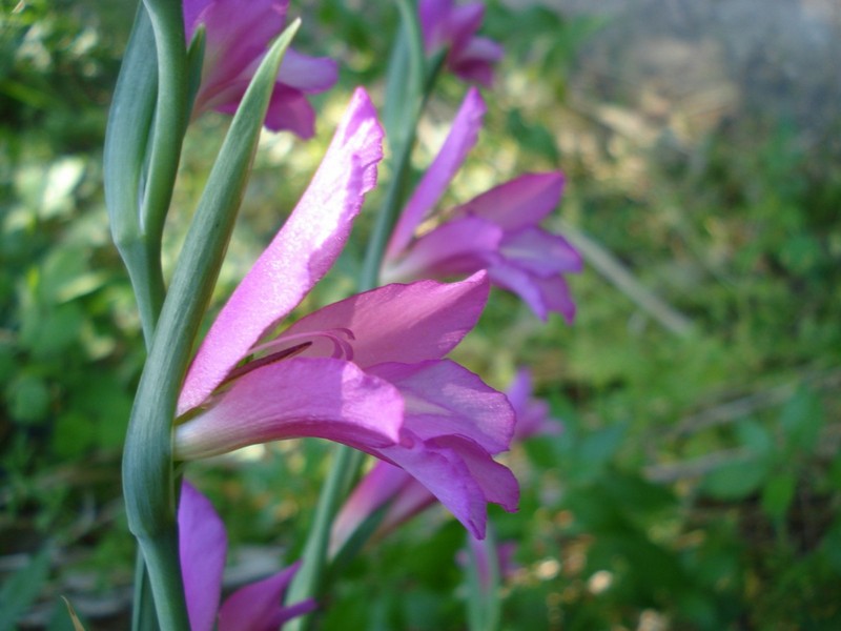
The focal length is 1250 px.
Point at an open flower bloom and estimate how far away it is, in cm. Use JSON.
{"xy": [351, 355], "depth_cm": 14.9}
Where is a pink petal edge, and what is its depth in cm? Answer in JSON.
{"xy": [294, 252], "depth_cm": 13.9}
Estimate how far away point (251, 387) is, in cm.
14.5
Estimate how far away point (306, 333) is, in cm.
15.0
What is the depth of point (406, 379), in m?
0.150
